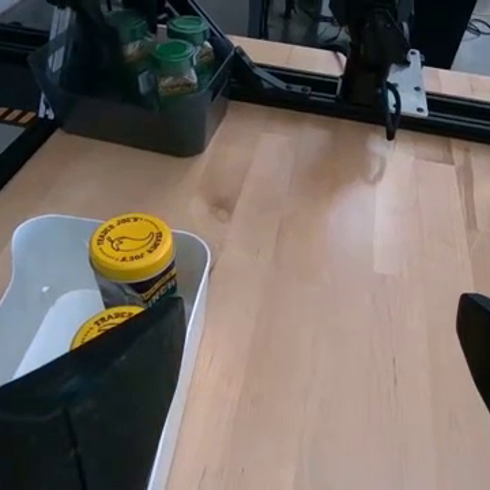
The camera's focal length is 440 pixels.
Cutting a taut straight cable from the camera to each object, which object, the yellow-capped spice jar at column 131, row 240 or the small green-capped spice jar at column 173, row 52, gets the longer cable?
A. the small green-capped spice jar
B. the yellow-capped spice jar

A. the small green-capped spice jar

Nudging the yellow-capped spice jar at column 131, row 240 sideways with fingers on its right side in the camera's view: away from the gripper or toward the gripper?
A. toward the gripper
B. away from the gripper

B. away from the gripper

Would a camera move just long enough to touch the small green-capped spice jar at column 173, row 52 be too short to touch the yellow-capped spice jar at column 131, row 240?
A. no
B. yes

A. no

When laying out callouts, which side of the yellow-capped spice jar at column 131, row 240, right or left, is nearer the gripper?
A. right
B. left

A. right

